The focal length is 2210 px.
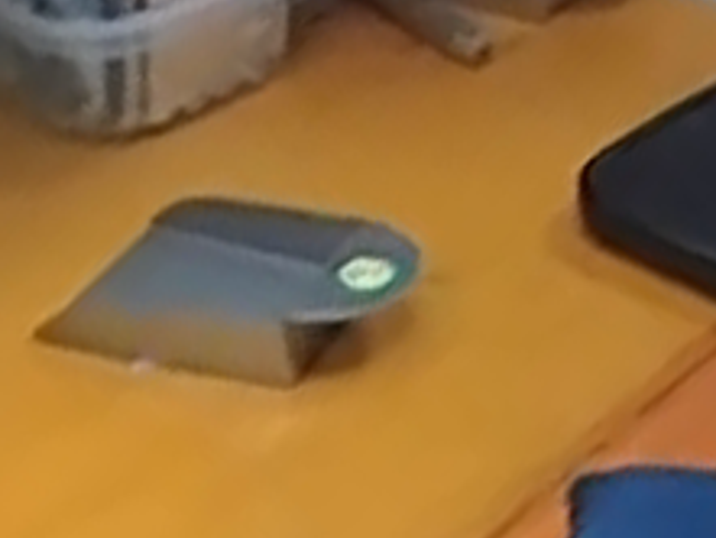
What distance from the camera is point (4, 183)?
1.745ft

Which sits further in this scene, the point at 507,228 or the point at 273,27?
the point at 273,27

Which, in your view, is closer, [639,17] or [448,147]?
[448,147]

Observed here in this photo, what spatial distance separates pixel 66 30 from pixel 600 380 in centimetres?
16.0

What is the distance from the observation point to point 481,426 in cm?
44.2

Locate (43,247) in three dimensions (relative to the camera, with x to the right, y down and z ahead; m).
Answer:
(-0.070, -0.005, 0.503)

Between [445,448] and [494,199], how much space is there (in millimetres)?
93

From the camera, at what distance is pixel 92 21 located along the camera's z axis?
522mm

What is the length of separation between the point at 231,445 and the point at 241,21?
5.71 inches

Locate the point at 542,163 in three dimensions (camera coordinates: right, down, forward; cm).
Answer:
(4.3, -2.5, 51.9)

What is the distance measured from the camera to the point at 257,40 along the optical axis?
0.56m

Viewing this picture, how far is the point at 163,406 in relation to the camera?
0.45 m

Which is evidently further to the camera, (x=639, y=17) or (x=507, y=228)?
(x=639, y=17)

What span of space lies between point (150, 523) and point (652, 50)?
221 millimetres

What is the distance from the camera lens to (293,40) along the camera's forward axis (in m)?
0.58

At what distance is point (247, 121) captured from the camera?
1.805 feet

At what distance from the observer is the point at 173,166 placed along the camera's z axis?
1.739 feet

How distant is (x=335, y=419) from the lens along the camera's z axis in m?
0.45

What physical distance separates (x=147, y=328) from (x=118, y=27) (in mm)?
89

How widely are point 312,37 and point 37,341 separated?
14.7 centimetres

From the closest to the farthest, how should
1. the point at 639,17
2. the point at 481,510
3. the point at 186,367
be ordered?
the point at 481,510, the point at 186,367, the point at 639,17

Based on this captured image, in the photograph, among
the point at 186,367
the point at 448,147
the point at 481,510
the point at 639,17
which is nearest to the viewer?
the point at 481,510

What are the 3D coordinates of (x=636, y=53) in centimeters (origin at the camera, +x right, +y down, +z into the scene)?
(7.3, -5.6, 57.5)
